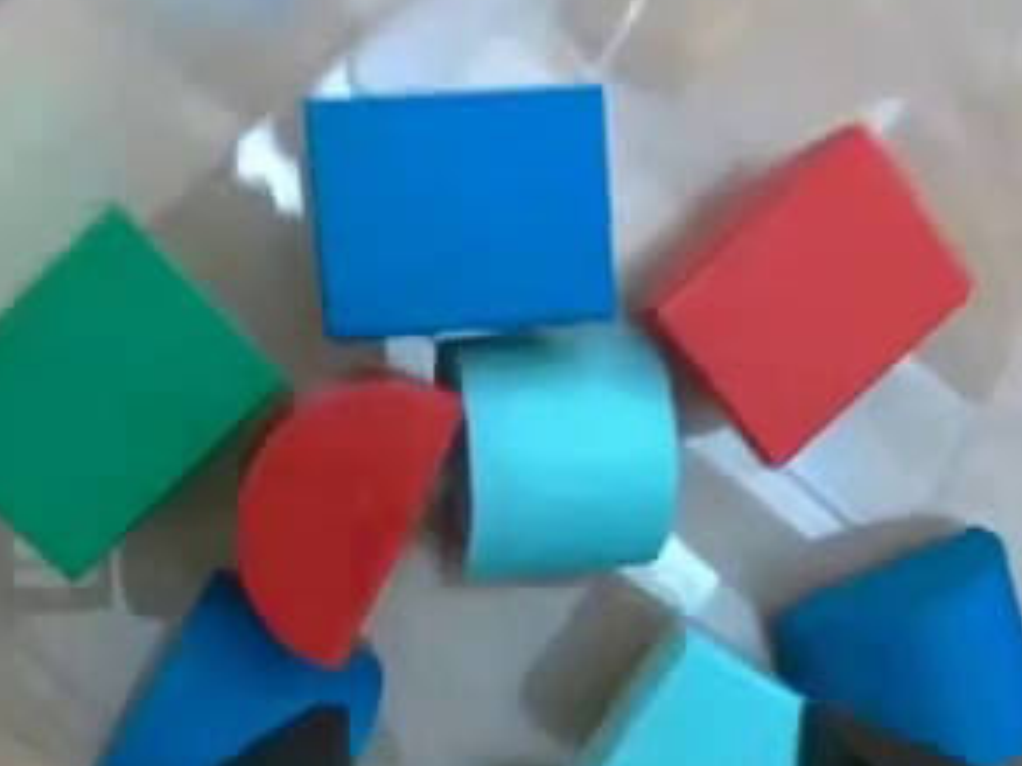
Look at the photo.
Q1. If pixel rows were numbered from the bottom of the photo upward, which of the green cube @ (96, 389) or the blue cube @ (456, 211) would sit on a higher-numbered row?
(A) the blue cube
(B) the green cube
A1. A

Q2. After rotating the image a quarter turn to the right, would the green cube @ (96, 389) sit above or below the red cube @ (813, 292)?
(A) below
(B) above
A2. B

Q3. If the image were rotated by four quarter turns, would the red cube @ (813, 292) sit on the left or right?
(A) left
(B) right
A3. B

Q4. If the blue cube @ (456, 211) were nudged slightly leftward in the image, would it get farther sideways from the green cube @ (96, 389)?
(A) yes
(B) no
A4. B

